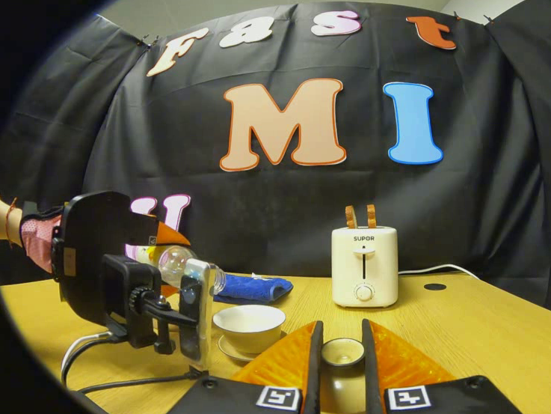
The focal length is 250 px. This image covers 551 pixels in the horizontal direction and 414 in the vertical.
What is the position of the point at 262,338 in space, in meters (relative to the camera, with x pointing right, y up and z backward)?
(-0.026, -0.165, -0.234)

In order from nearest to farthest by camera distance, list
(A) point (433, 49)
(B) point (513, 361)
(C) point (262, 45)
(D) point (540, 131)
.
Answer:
(B) point (513, 361), (D) point (540, 131), (A) point (433, 49), (C) point (262, 45)

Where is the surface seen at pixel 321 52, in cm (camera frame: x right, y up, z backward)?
(11.8, 66.4, -72.4)

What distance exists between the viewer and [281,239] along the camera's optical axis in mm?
747

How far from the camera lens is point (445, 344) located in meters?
0.198

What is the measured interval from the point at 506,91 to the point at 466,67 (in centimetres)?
19.1

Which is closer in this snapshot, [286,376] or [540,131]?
[286,376]

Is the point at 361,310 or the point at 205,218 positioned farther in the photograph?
the point at 205,218

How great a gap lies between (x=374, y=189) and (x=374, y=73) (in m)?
0.467

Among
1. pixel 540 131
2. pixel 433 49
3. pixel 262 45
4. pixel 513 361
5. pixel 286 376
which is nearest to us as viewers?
pixel 286 376

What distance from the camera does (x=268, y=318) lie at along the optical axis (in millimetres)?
271

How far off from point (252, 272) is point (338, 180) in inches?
17.31

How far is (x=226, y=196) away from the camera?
2.584ft

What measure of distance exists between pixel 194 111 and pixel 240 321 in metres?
0.875

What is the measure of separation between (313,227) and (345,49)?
0.757 m

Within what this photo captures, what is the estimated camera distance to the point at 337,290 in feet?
1.383

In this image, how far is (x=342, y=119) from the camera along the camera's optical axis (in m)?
0.670

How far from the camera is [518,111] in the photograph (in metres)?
0.401

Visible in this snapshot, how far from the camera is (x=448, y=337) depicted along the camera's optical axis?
212 millimetres

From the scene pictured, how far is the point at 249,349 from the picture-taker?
0.239 metres

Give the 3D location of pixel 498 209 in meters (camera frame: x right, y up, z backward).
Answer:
(0.595, 0.001, -0.440)

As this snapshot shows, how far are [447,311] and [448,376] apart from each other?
0.364 meters

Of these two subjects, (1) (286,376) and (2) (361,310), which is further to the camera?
(2) (361,310)
